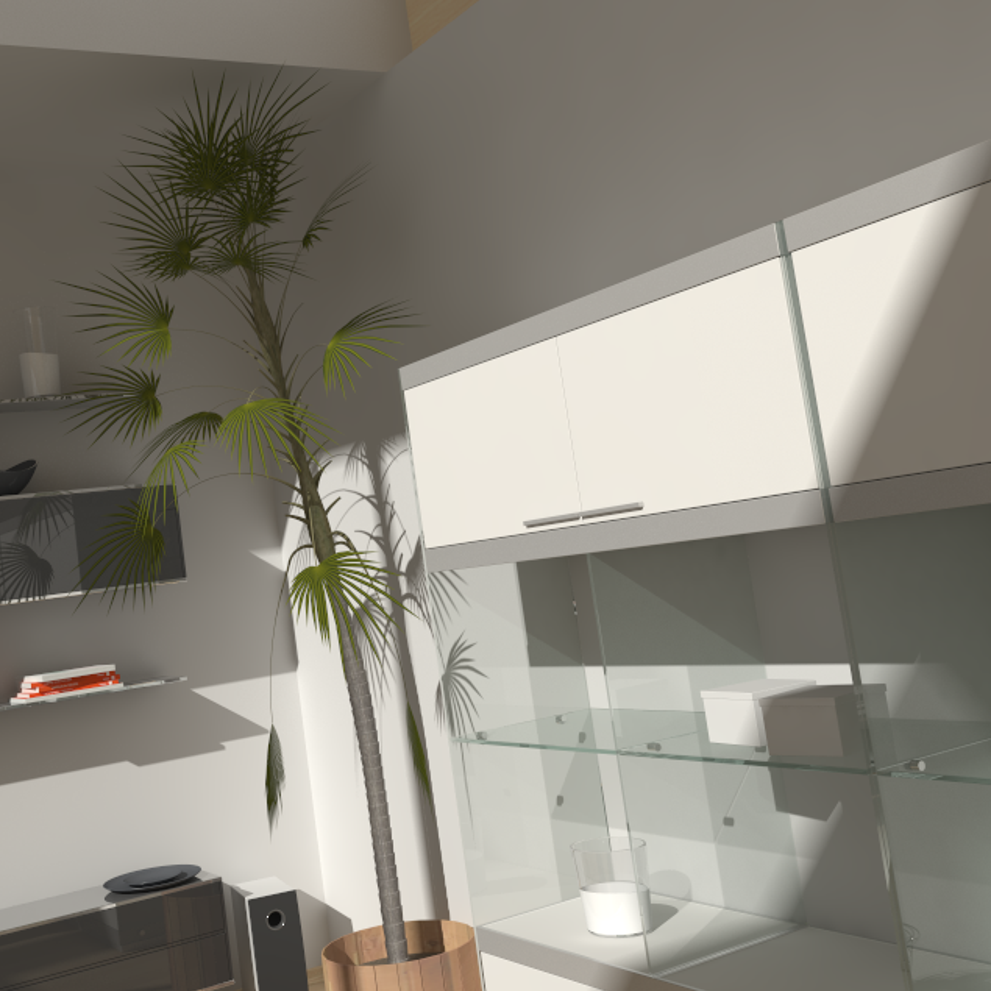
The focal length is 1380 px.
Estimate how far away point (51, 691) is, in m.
4.19
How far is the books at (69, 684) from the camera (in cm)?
419.9
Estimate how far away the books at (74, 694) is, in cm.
418.8
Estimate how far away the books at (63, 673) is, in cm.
418.8
